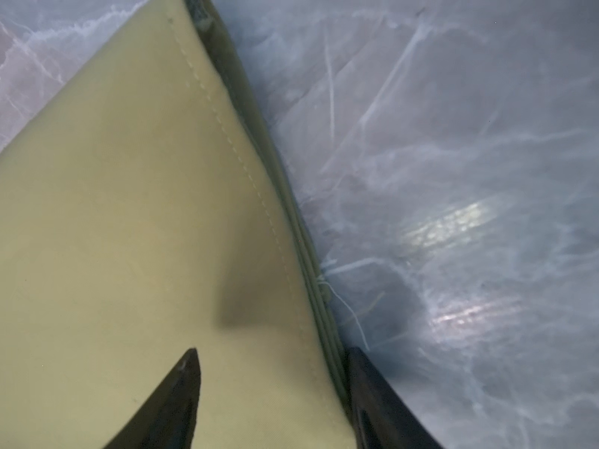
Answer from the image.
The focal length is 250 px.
Identify the one closer to the camera: the point at 23,121 or the point at 512,375.
The point at 512,375

Identify the one closer to the camera: the point at 107,179 or the point at 6,362.
The point at 107,179

Identify the one closer to the camera: the point at 258,316 or the point at 332,48.
The point at 332,48

